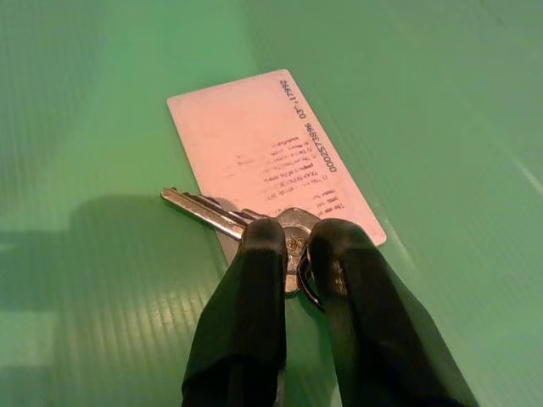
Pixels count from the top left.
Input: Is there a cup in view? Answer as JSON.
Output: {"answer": "no"}
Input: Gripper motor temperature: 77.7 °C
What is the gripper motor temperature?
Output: 77.7 °C
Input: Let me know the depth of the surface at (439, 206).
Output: roughly 5.0 inches
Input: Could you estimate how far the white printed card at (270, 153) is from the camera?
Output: roughly 5.1 inches
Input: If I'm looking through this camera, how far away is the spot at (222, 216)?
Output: roughly 4.6 inches
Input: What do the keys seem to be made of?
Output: They seem to be made of metal.
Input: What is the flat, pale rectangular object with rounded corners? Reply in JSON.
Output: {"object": "card"}
